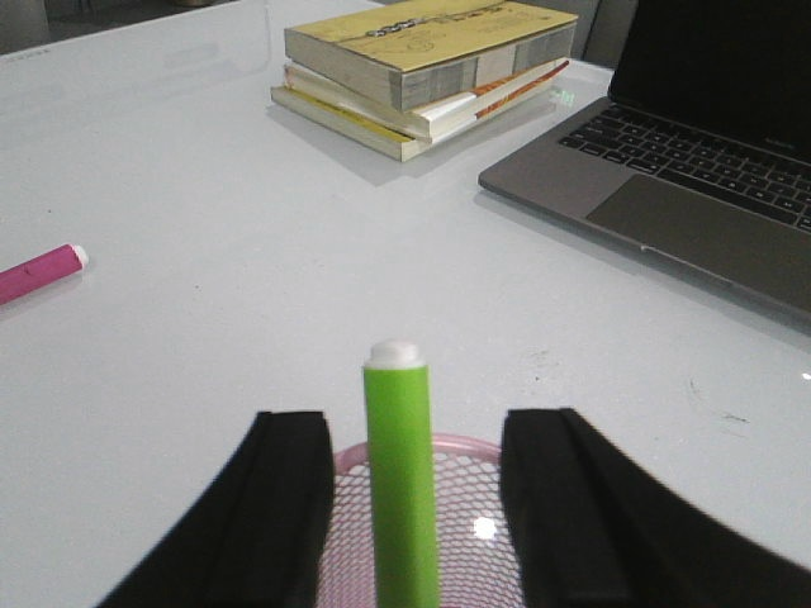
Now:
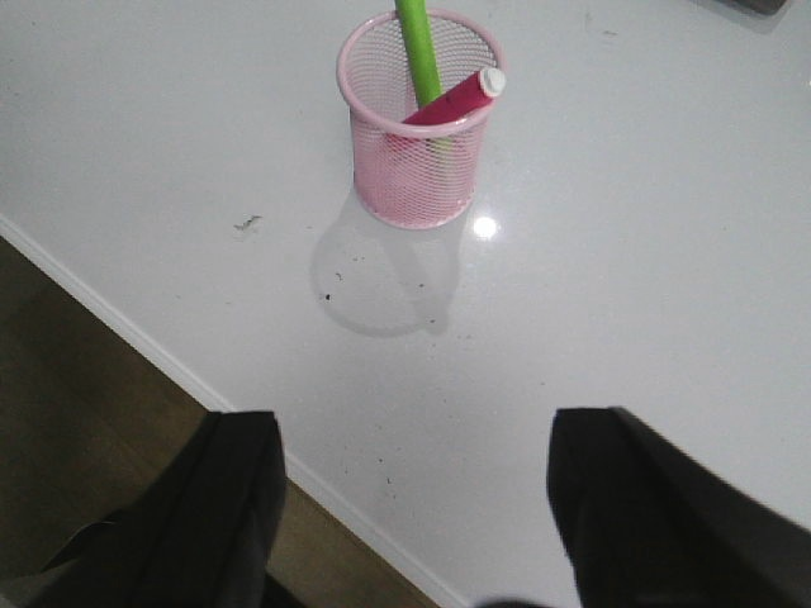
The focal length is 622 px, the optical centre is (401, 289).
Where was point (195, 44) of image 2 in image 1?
[47, 419]
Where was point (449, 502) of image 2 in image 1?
out of view
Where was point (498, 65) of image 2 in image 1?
out of view
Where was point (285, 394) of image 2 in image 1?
out of view
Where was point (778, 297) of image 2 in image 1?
out of view
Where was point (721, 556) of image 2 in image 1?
on the gripper
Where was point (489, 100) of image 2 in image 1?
out of view
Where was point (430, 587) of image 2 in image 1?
out of view
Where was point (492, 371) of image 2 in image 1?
out of view
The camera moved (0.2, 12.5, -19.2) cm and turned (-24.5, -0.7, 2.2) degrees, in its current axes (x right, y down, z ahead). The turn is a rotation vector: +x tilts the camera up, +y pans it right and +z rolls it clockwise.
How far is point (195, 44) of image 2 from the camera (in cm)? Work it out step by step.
Match in image 1: (47, 419)
Lens distortion: small
With the camera's turn undone = (47, 419) rotated by (24.5, 0.7, -2.2) degrees = (57, 162)
Shift in x = 57 - 195 = -138 px
Pixels from centre = 57 - 401 = -344 px
Depth = (focal length · move right - pixels from centre · move ahead) / shift = (622 · 0.2 - (-344) · (-19.2)) / (-138) = (124.4 - 6604.8) / (-138) = -6480.4 / (-138) = 47.0 cm
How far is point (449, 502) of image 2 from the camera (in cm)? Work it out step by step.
Match in image 1: out of view, so can't triangulate
Depth ≈ 32.6 cm
